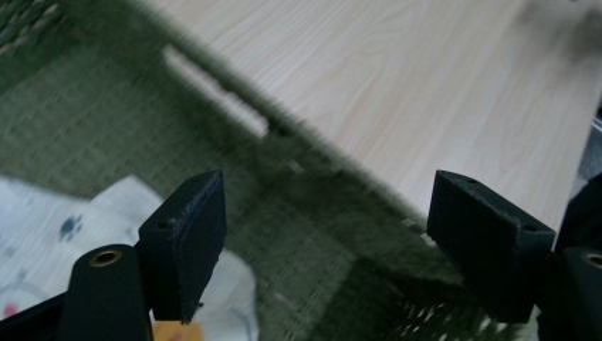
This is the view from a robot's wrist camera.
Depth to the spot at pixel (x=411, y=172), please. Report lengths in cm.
28.4cm

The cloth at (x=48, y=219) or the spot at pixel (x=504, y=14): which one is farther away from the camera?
the spot at pixel (x=504, y=14)

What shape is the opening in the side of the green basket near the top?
It is a long, narrow slot.

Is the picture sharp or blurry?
The picture is rather blurry, with soft edges on the basket and the table.

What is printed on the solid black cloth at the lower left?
The cloth at the lower left isn't solid black; it is whitish with small coloured prints, including a blue one.

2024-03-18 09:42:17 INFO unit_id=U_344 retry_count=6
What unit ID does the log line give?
The log line gives the unit ID as U_344.

